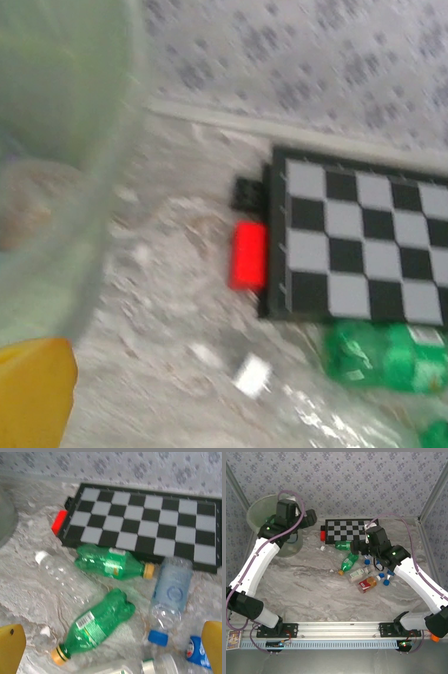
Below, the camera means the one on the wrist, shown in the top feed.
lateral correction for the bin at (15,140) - left by 0.23 m
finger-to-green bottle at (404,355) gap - 0.35 m
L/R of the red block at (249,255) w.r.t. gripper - left
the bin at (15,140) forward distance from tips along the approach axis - 0.29 m
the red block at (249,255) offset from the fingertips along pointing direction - 0.30 m
